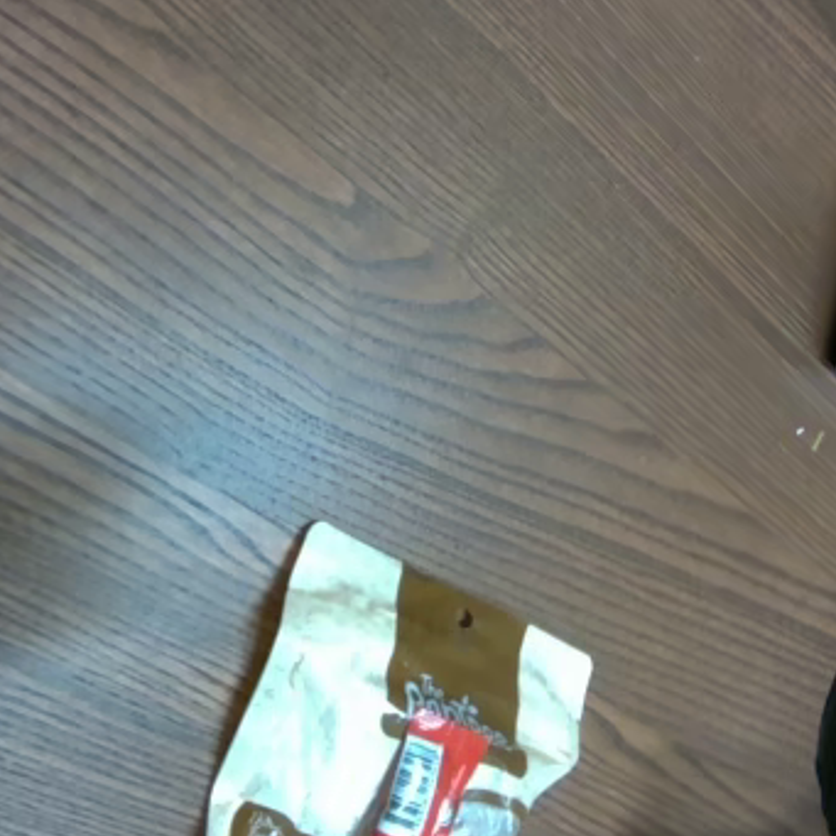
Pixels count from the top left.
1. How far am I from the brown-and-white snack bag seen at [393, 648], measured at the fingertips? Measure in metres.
about 0.199 m
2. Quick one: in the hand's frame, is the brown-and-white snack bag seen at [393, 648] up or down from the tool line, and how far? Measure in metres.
down 0.126 m
